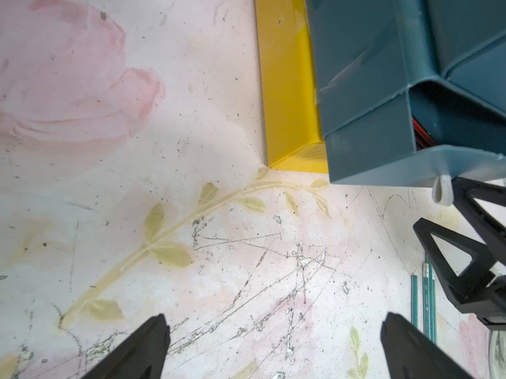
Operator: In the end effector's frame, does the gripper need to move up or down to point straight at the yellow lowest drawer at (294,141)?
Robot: up
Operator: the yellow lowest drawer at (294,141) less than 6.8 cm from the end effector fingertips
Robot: no
